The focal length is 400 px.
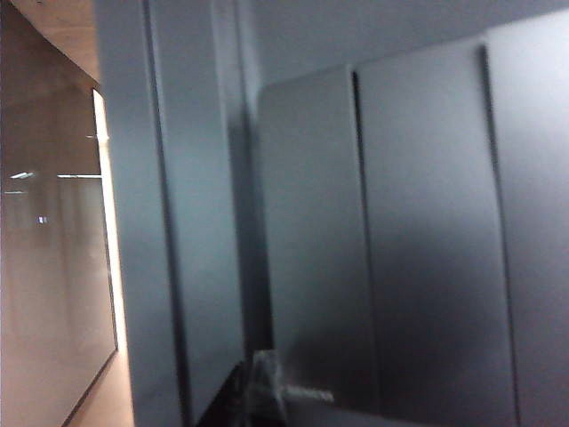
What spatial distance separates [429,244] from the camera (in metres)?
0.094

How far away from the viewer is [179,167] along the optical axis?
5.12 inches

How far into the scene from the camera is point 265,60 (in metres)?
0.126

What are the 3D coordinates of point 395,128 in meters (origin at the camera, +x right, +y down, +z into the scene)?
(0.025, -0.020, 0.097)

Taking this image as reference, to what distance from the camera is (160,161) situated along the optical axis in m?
0.132

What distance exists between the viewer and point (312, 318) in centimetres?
10.9

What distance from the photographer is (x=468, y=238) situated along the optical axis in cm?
9.0

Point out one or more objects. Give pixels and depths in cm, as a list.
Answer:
- wall switch panel (418, 241): 9.6 cm

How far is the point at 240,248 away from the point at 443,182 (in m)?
0.062

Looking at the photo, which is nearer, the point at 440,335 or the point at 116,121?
the point at 440,335

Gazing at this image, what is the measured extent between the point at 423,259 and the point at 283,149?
4.7 cm

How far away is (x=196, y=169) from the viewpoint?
12.7 centimetres

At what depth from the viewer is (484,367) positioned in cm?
9.1

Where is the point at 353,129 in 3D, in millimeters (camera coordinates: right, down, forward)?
(16, -21, 102)

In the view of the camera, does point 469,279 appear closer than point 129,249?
Yes

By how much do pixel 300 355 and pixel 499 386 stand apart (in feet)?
0.160

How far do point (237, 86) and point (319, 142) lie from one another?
0.123ft
